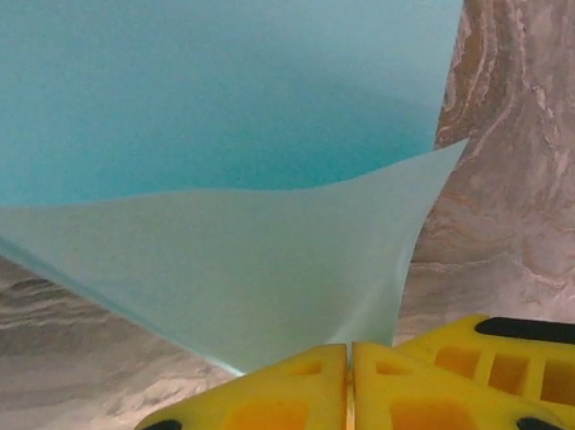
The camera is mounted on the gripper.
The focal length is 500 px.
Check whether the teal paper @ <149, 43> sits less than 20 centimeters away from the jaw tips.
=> Yep
